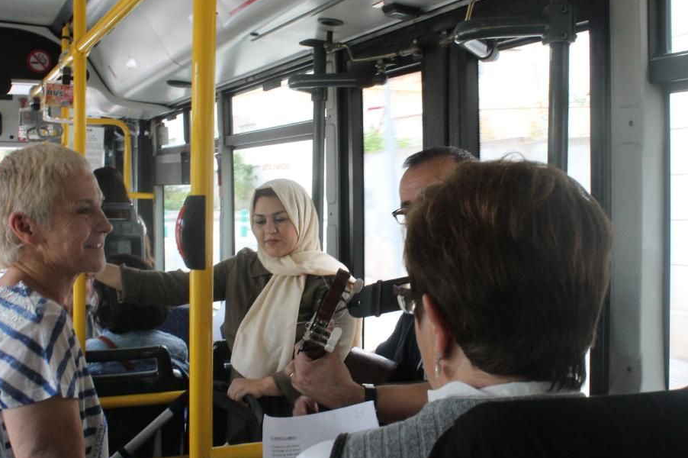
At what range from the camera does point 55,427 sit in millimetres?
1160

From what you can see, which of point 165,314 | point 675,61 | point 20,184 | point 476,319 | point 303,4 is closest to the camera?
point 476,319

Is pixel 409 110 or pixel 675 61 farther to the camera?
pixel 409 110

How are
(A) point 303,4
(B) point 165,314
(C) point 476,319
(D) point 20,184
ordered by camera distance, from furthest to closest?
(B) point 165,314
(A) point 303,4
(D) point 20,184
(C) point 476,319

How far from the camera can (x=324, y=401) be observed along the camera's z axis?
67.3 inches

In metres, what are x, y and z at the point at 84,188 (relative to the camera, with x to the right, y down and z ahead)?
(-0.62, -0.10, 1.50)

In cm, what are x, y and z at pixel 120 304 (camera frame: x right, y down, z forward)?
(-93, 31, 262)

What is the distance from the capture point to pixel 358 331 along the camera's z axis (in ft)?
9.85

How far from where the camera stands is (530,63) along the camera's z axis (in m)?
2.21

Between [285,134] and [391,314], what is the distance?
1254 millimetres

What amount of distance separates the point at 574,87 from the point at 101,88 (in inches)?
140

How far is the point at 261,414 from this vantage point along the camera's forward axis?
1.93m

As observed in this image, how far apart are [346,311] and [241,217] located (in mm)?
2250

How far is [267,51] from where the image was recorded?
3.00 m

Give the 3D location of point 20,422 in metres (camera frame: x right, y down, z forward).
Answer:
(-0.59, 0.35, 1.15)

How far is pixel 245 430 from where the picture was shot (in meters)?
1.98

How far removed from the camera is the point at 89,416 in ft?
4.52

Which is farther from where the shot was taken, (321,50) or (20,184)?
(321,50)

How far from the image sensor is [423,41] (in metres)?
2.51

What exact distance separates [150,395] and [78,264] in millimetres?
776

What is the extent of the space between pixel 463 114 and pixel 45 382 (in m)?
1.74

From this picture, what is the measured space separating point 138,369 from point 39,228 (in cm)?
120

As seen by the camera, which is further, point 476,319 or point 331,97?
point 331,97
